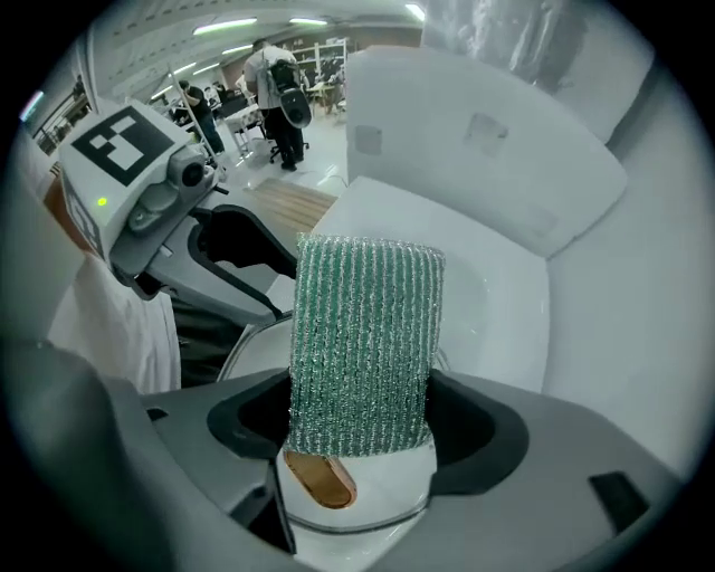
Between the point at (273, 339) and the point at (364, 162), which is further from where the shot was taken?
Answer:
The point at (364, 162).
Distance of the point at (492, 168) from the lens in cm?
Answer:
20.4cm.
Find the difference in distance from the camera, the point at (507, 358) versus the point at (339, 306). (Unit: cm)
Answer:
8.6cm.
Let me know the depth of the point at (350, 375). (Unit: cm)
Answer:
8.7cm.
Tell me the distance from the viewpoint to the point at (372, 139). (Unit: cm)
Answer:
26.8cm.
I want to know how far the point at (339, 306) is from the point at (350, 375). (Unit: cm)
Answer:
3.9cm.
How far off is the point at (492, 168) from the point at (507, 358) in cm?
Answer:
29.9cm.
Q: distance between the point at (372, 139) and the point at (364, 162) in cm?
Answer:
5.7cm.
